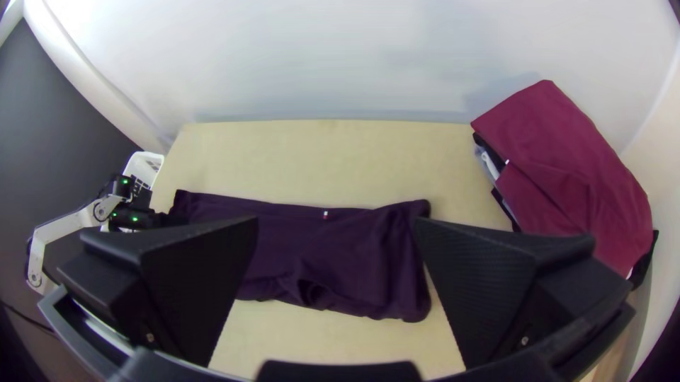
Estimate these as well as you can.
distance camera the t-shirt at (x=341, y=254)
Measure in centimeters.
35.9

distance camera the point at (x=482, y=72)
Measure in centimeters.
37.7

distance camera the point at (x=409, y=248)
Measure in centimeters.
32.5

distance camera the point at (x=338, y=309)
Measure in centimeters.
31.4

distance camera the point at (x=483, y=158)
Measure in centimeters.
30.9

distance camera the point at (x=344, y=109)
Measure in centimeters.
57.2

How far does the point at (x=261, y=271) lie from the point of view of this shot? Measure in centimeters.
37.9

